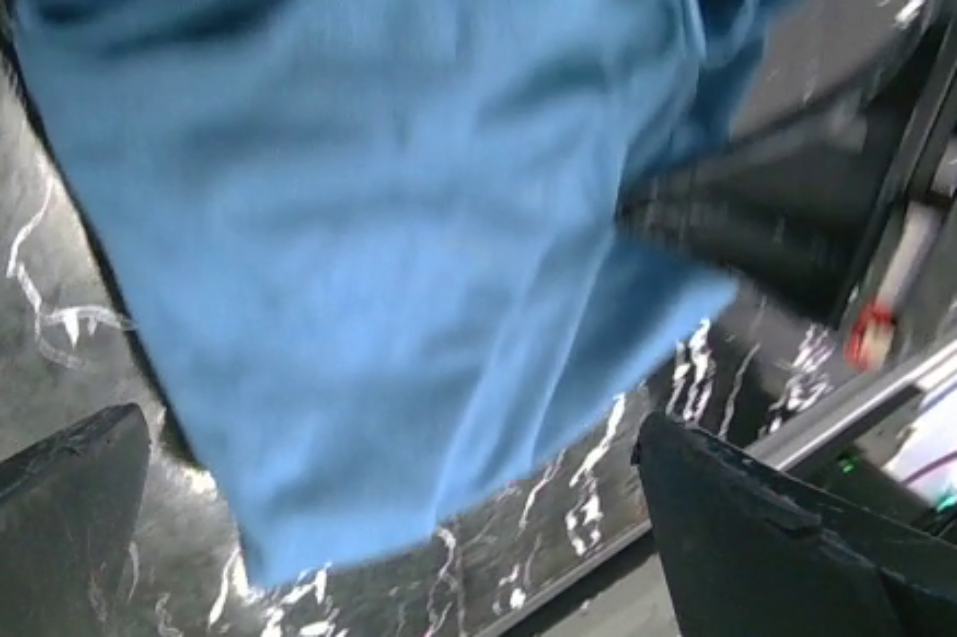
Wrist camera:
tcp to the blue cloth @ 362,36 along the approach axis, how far Still 89 mm.
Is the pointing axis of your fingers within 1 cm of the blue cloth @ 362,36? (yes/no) no
